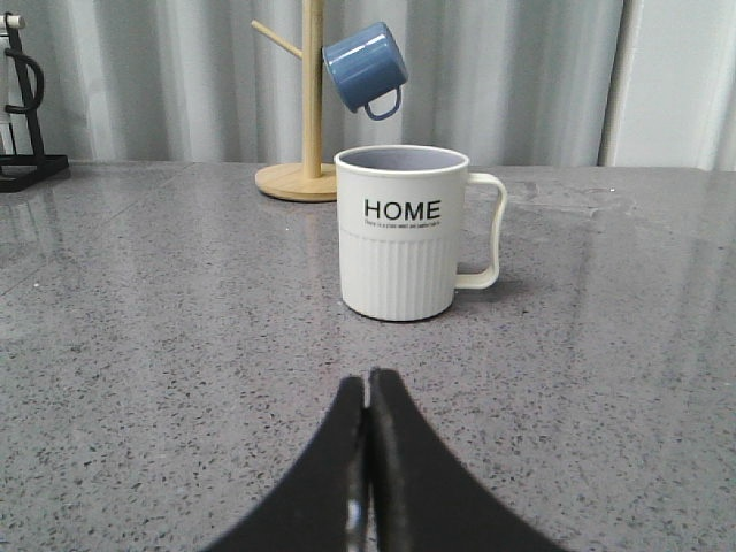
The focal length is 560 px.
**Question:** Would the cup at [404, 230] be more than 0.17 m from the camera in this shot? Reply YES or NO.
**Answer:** YES

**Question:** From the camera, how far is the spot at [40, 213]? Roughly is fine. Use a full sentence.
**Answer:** The distance between the lens and the spot at [40, 213] is 0.54 m.

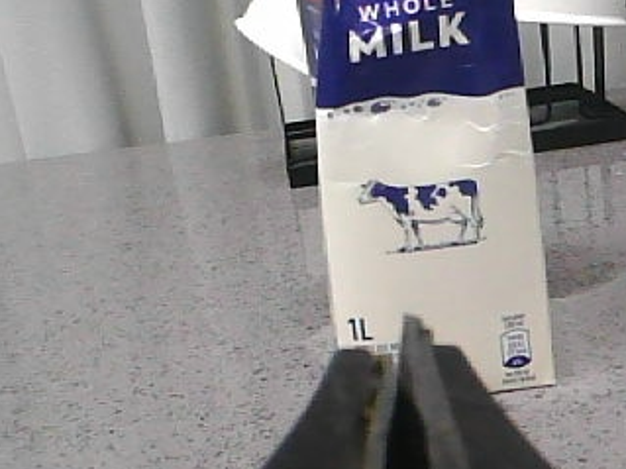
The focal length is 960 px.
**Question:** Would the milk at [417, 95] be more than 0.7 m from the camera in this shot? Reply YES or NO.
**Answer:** NO

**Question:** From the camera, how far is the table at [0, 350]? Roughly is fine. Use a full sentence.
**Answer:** The distance between the lens and the table at [0, 350] is 0.45 m.

